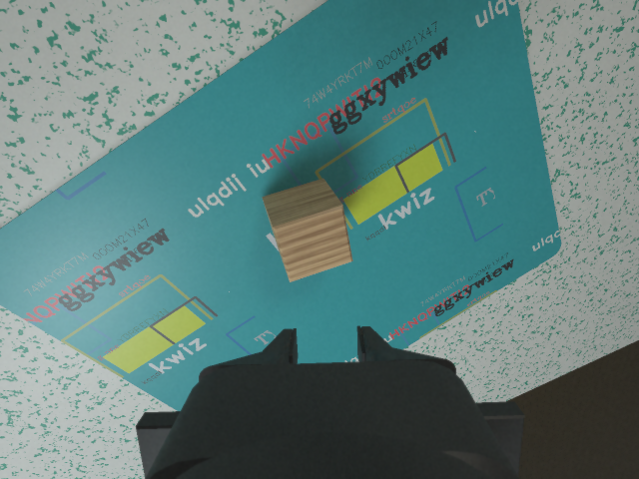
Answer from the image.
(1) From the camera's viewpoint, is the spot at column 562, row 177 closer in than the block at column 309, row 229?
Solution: No.
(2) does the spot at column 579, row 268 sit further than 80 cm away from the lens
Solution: No.
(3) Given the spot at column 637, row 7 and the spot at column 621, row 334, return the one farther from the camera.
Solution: The spot at column 621, row 334.
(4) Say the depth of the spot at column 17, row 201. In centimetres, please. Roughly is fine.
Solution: 19 cm.
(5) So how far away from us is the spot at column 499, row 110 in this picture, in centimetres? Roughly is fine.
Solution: 23 cm.
